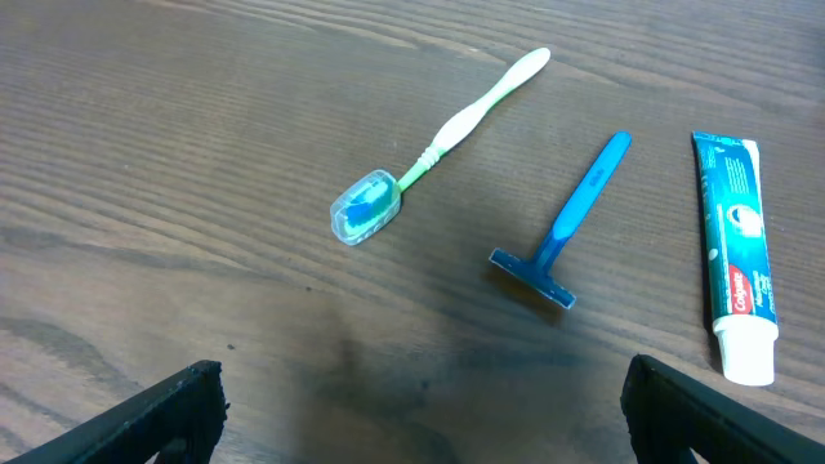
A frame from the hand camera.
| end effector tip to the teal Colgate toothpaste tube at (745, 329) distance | 15.5cm |
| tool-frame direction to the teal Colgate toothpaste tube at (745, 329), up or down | down |
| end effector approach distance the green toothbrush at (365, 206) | 11.1cm |
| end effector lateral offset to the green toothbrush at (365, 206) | 2.3cm left |
